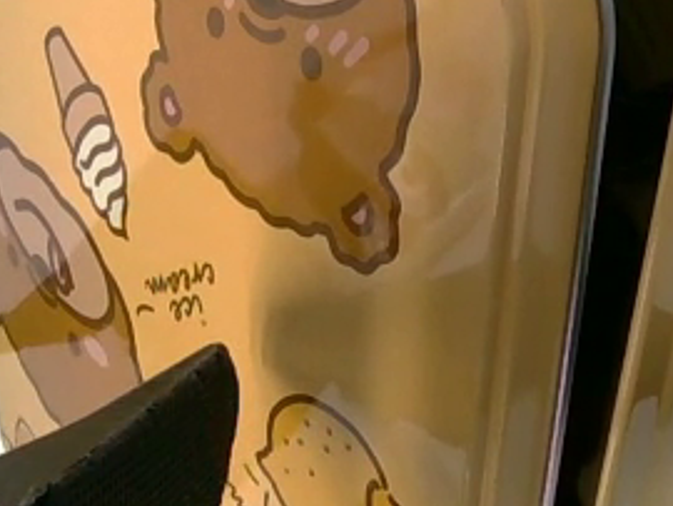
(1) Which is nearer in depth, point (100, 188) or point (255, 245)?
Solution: Point (255, 245)
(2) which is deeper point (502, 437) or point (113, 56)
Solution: Point (113, 56)
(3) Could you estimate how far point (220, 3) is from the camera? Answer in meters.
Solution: 0.136 metres
